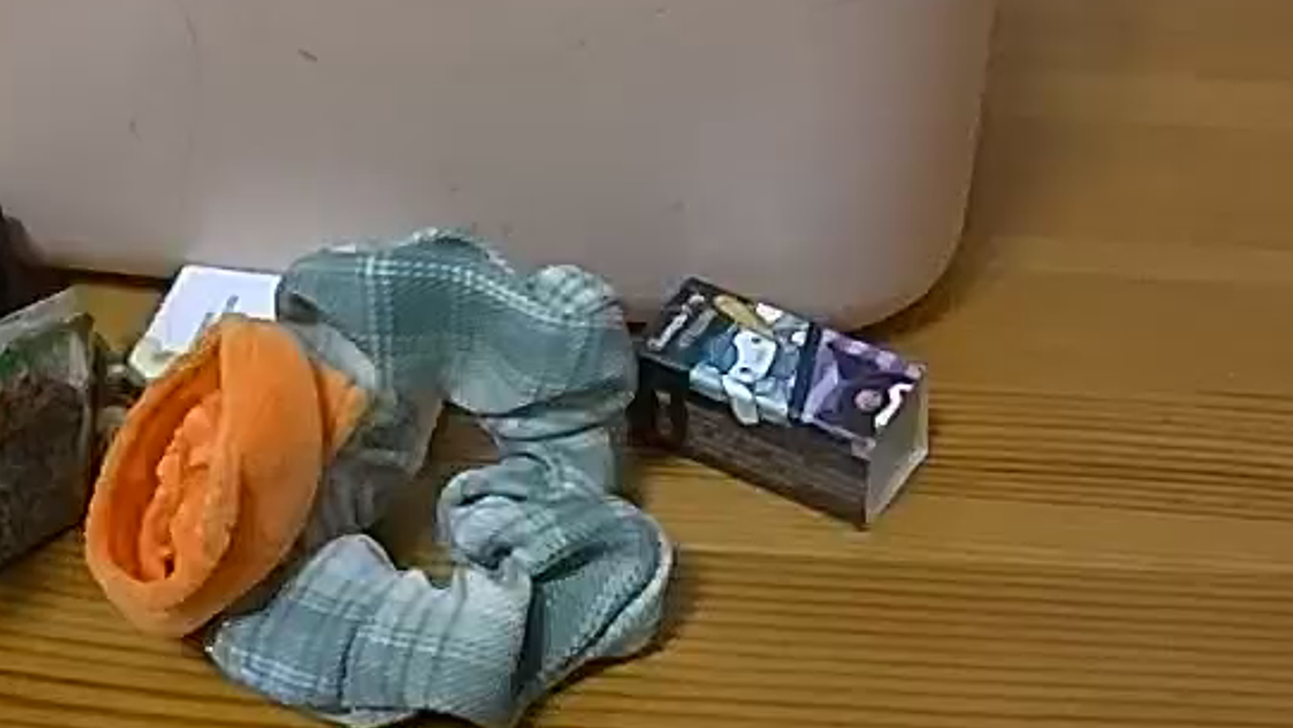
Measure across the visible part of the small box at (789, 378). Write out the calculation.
Real size ≈ 3.0 cm
Edges: (752, 480), (811, 321)
Size in the image = √((811 − 752)² + (480 − 321)²) = 170 px
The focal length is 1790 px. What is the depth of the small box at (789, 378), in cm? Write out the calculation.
Distance from the camera = focal length × real size / size in the image = 1790 × 3.0 / 170 = 31.6 cm
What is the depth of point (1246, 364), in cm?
33.3
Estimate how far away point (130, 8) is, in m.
0.31
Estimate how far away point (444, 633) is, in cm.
27.0
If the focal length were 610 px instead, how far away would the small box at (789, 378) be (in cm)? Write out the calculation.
Distance from the camera = focal length × real size / size in the image = 610 × 3.0 / 170 = 10.8 cm
